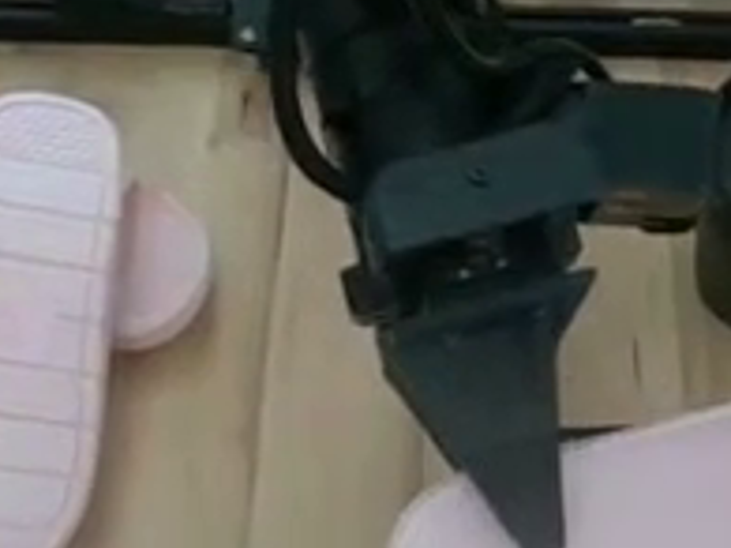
range to pixel (x=429, y=137): 342 mm.
pixel (x=627, y=204) depth (from camera): 374 mm.
more distant of pixel (x=256, y=516) / pixel (x=425, y=516): Pixel (x=256, y=516).
distance camera to pixel (x=695, y=245): 661 mm.
spatial distance pixel (x=256, y=516) to pixel (x=429, y=137): 279 mm.
depth at pixel (x=294, y=482): 579 mm.
